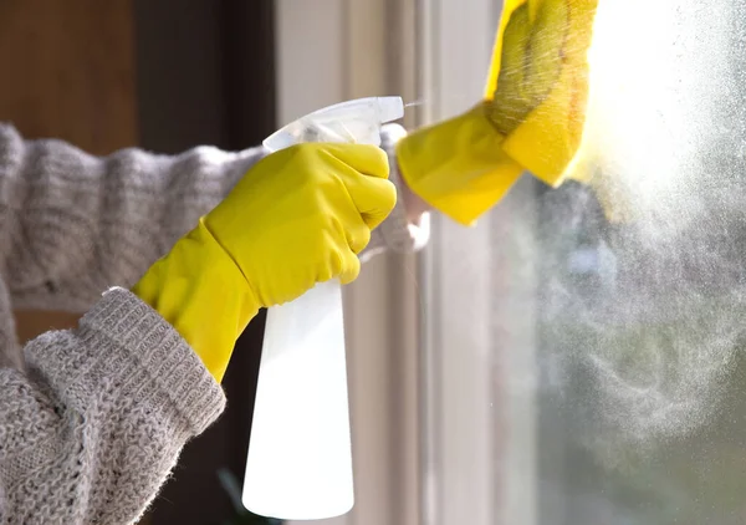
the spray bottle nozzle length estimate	0.093 meters
